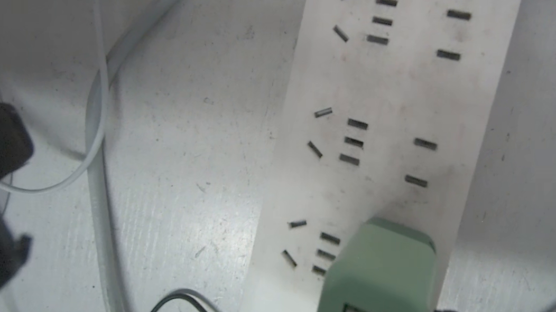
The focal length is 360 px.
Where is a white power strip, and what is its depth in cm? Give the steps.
Position in the image: (423, 41)
Opposite edges: (295, 45), (496, 91)
Apparent span = √((496 - 295)² + (91 - 45)²) = 206 px
Physical span ≈ 7.0 cm
Distance = focal length · physical span / apparent span = 360 · 7.0 / 206 = 12.2 cm
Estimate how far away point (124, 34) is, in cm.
18.2
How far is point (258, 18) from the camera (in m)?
0.170
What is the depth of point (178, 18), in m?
0.178
